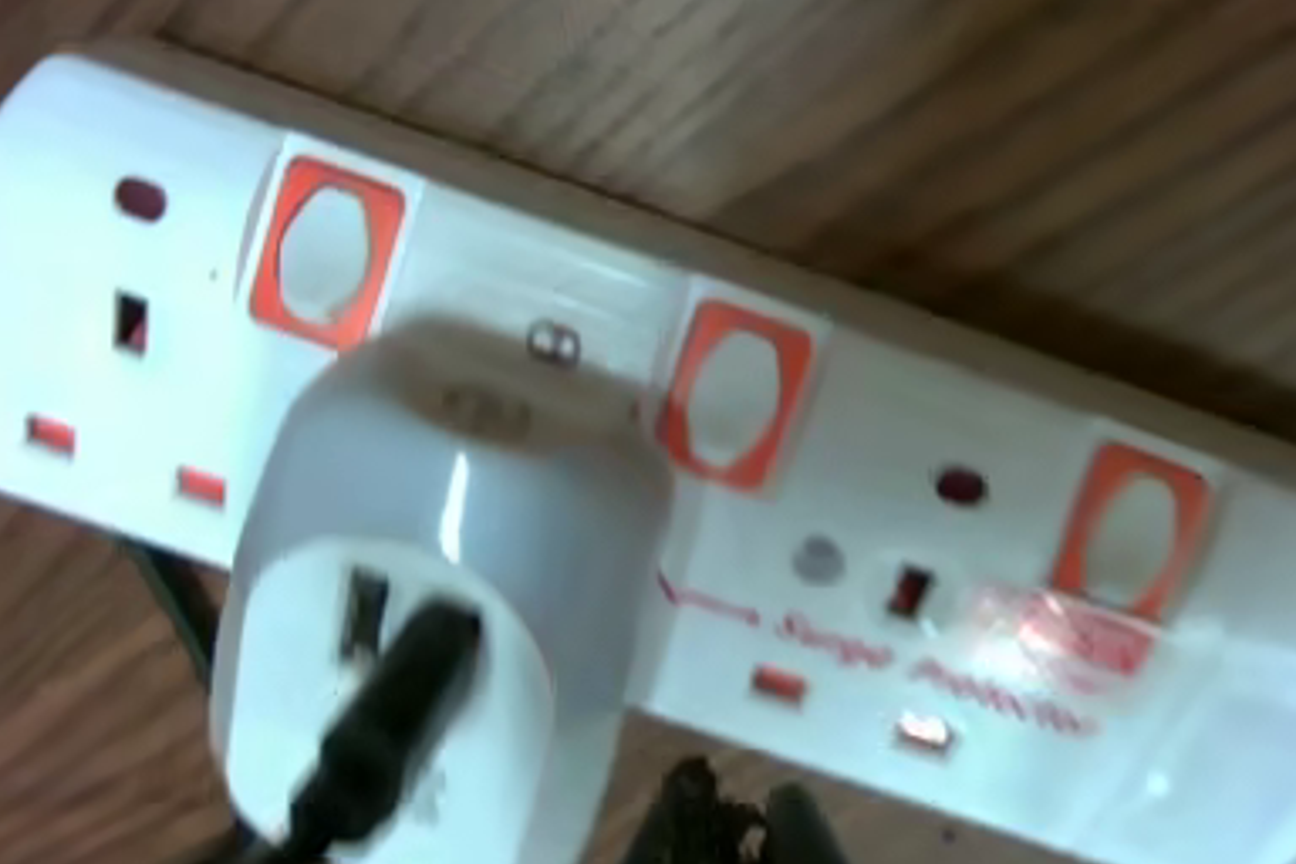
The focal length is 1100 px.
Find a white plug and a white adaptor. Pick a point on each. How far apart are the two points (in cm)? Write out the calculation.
White plug: pixel (457, 491), depth ≈ 11.0 cm
White adaptor: pixel (825, 534), depth ≈ 14.2 cm
Difference across the image ≈ 4.0 cm
Depth difference = 14.2 - 11.0 = 3.2 cm
Straight-line distance = √(difference across the image² + depth difference²) = √(4.0² + 3.2²) = 5.1 cm
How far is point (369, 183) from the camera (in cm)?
13.4
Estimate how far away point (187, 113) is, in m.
0.133
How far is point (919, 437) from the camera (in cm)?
13.8
